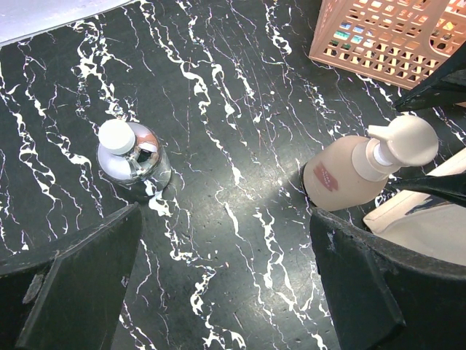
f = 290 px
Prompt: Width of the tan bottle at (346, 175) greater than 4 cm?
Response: yes

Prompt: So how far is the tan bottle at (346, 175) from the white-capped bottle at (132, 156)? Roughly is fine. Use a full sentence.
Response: The white-capped bottle at (132, 156) lies at a distance from the tan bottle at (346, 175) of about 23 cm.

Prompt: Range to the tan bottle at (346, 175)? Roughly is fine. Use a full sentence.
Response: In this image, the depth of the tan bottle at (346, 175) is roughly 32 cm.

